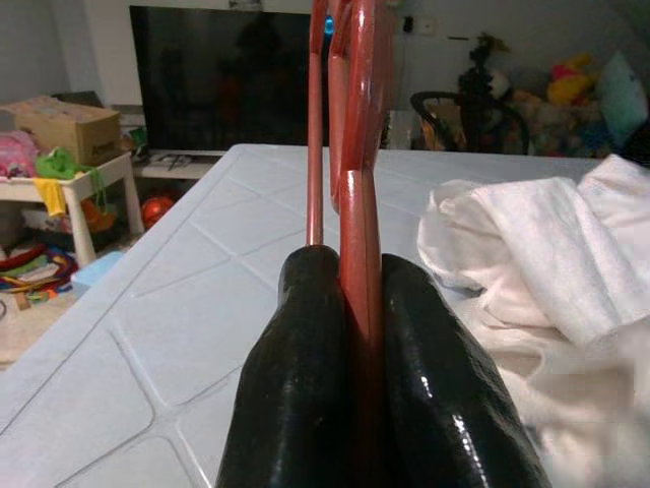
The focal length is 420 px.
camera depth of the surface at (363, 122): 3.3 in
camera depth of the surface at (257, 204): 20.0 in
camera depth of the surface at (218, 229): 17.0 in
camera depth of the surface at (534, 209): 10.0 in
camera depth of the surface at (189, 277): 13.5 in
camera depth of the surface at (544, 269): 9.0 in
